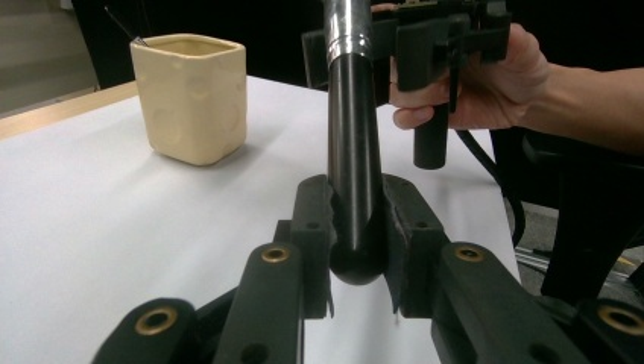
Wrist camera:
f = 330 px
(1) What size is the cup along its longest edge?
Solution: roughly 0.135 m
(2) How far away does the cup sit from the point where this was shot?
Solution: roughly 0.269 m
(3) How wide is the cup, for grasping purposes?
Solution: roughly 0.095 m
